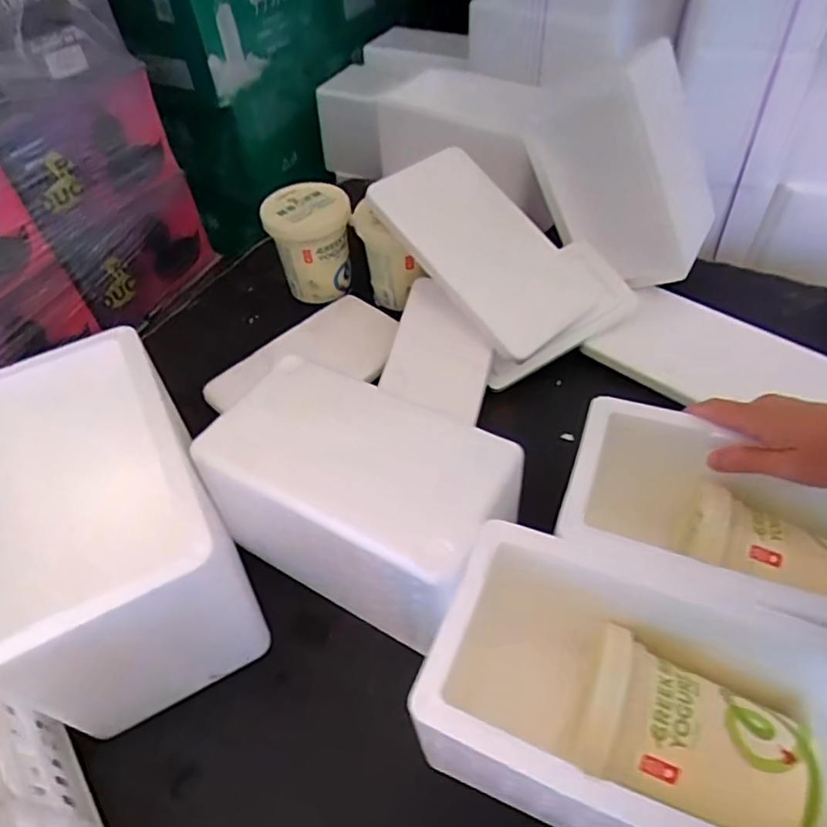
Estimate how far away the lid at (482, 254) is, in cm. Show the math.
Opposite edges: (410, 166), (558, 335)
Actual size: about 27.3 cm
Size in the image = sqrt((558 - 410)^2 + (335 - 166)^2) = 225 px
Focal length: about 590 px
Depth = focal length * actual size / size in the image = 590 * 27.3 / 225 = 71.6 cm
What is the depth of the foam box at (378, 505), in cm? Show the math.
Opposite edges: (193, 440), (454, 595)
Actual size: about 27.6 cm
Size in the image = sqrt((454 - 193)^2 + (595 - 440)^2) = 304 px
Depth = focal length * actual size / size in the image = 590 * 27.6 / 304 = 53.6 cm
